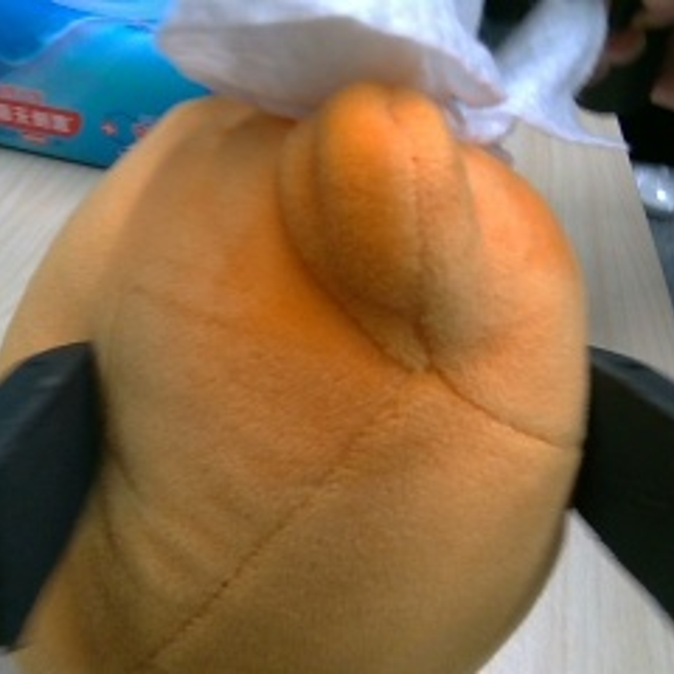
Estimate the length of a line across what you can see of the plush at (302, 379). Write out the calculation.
Physical span ≈ 6.5 cm
Endpoints: (102, 379), (585, 379)
Span in pixels = 585 - 102 = 483 px
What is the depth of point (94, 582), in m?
0.083
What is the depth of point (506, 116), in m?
0.092
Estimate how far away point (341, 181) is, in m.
0.067
